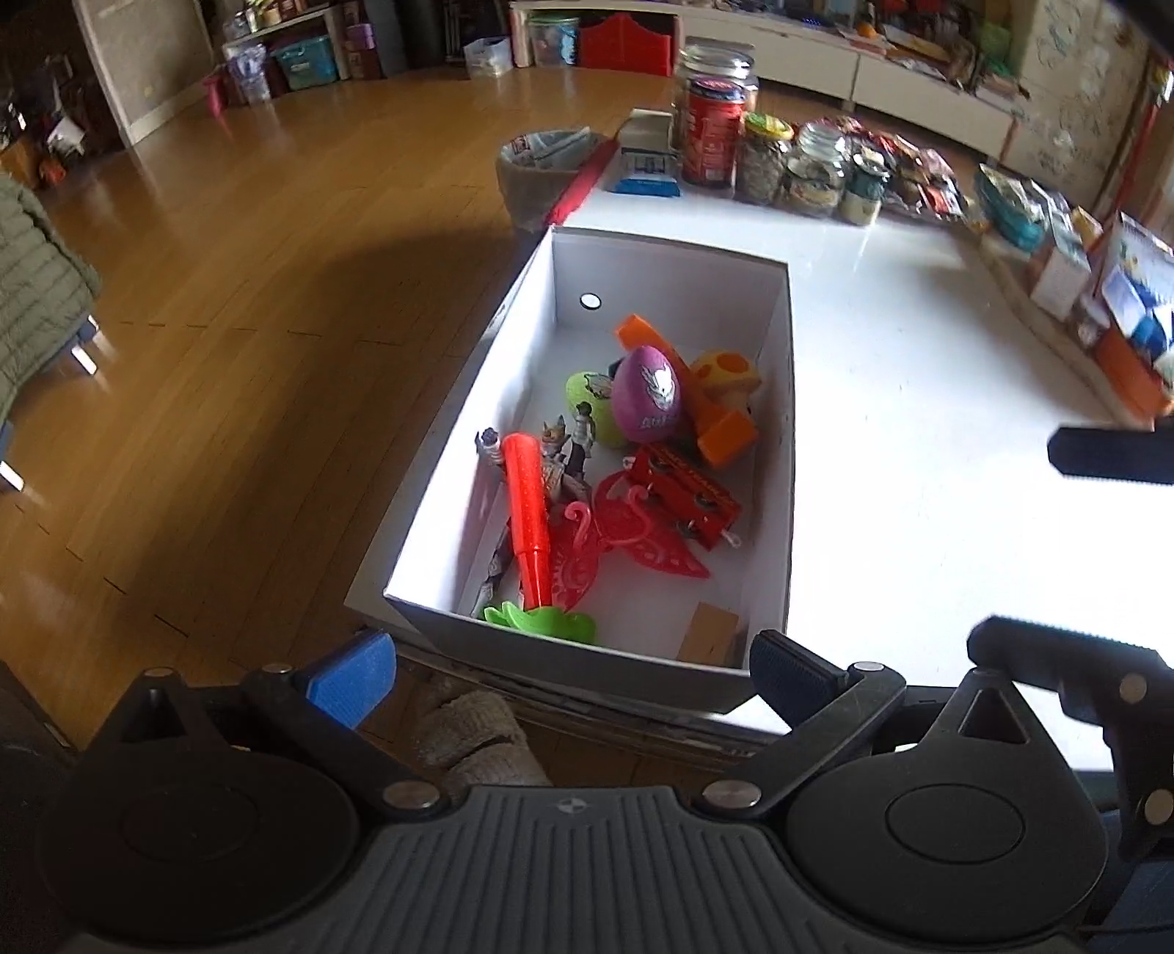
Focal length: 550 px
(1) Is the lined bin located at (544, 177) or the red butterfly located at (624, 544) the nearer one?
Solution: the red butterfly
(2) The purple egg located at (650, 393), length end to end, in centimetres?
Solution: 6.7 cm
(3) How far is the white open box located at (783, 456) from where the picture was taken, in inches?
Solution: 12.5 in
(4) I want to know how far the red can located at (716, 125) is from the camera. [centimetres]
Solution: 57.0 cm
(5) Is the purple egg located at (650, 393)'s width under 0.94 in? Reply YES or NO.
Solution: NO
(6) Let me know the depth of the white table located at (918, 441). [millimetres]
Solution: 442 mm
